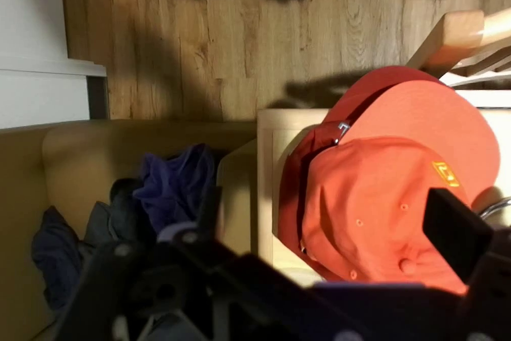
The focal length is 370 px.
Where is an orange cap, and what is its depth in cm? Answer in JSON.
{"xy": [418, 146], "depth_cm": 39.6}
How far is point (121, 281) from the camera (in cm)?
9.4
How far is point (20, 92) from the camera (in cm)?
100.4
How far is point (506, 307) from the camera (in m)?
0.080
